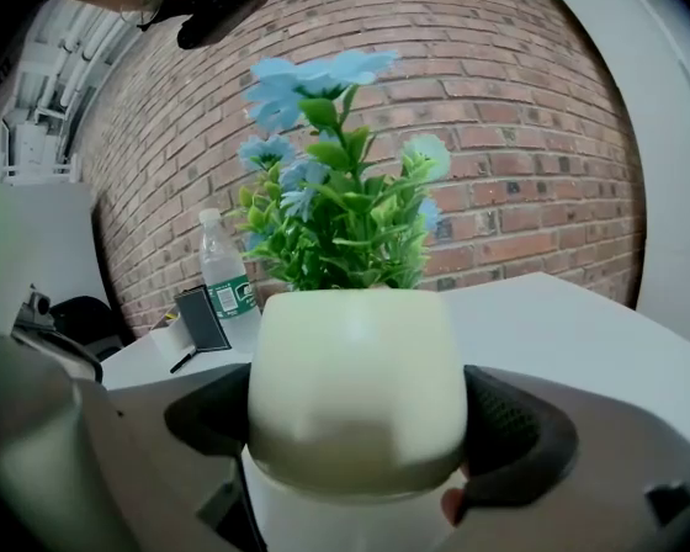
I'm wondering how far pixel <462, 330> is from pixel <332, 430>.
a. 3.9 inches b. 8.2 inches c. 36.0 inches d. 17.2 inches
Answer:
b. 8.2 inches
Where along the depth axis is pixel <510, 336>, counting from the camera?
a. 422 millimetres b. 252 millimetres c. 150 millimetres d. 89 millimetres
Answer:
c. 150 millimetres
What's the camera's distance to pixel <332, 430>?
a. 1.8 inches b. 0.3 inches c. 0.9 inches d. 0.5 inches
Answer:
a. 1.8 inches
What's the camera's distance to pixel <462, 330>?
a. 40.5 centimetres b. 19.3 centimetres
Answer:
b. 19.3 centimetres
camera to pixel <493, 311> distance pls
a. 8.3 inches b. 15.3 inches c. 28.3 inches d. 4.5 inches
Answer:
a. 8.3 inches
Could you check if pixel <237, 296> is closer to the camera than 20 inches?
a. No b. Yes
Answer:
b. Yes
